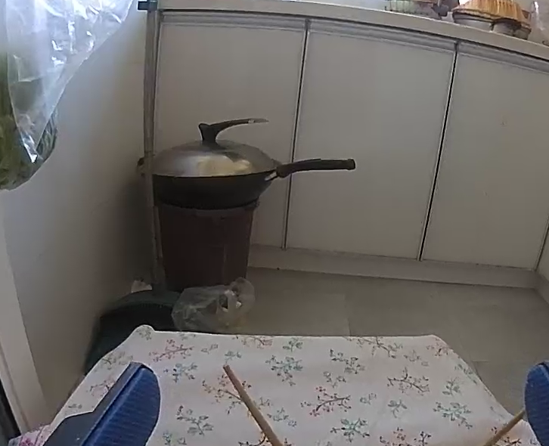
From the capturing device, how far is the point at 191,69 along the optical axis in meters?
1.197

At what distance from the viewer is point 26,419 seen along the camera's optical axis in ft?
1.574

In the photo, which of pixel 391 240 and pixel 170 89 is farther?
pixel 391 240

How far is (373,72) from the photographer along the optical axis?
1.171 metres

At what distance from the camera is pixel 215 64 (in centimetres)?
119.2

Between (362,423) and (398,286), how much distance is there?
0.922 metres

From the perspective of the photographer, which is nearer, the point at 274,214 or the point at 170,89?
the point at 170,89

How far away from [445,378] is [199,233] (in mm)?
667

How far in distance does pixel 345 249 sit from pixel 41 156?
3.744ft

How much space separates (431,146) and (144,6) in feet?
2.731

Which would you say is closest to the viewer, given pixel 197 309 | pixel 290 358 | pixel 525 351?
pixel 290 358

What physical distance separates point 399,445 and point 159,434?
0.852 feet

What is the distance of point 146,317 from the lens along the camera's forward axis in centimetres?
99.9

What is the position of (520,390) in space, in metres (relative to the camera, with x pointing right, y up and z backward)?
(0.557, -0.388, -0.914)

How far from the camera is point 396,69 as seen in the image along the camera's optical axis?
3.813 ft

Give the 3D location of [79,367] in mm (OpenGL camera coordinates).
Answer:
(-423, -297, -899)

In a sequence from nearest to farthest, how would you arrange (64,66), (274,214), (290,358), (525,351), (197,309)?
(64,66), (290,358), (197,309), (525,351), (274,214)

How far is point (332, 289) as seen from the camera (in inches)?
52.44

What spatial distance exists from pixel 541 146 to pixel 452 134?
0.285 meters

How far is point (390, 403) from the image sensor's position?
0.517 m

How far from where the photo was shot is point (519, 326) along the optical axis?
3.825 feet

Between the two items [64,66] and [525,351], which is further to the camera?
[525,351]

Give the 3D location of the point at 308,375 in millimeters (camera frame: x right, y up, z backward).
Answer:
(39, -191, -563)
